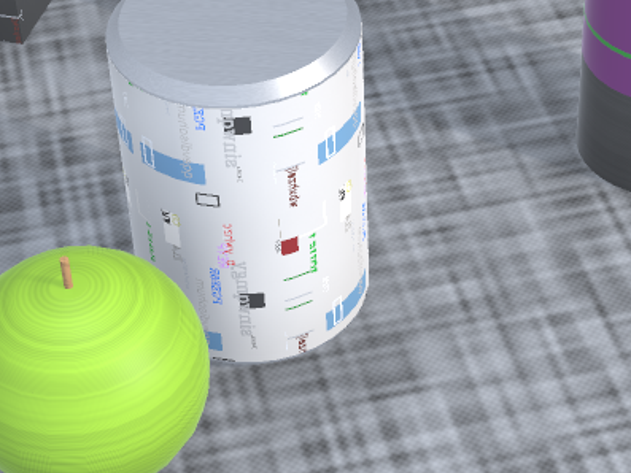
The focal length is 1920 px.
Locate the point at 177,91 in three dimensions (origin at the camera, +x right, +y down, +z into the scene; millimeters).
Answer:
(-38, -40, 528)

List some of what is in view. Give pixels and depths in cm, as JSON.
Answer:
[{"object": "can", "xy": [247, 146], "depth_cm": 53.5}]

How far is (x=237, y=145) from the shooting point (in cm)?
53.4

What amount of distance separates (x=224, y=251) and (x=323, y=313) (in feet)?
0.15

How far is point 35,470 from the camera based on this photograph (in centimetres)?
53.0

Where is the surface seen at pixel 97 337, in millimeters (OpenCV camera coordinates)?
(-59, 27, 521)

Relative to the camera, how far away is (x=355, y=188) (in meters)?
0.57

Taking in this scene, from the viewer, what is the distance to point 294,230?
561 mm

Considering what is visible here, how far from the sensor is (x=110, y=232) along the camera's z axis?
64.7 cm

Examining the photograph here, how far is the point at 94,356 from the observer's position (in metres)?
0.52

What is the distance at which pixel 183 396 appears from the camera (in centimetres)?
53.4

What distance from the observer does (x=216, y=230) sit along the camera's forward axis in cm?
55.7
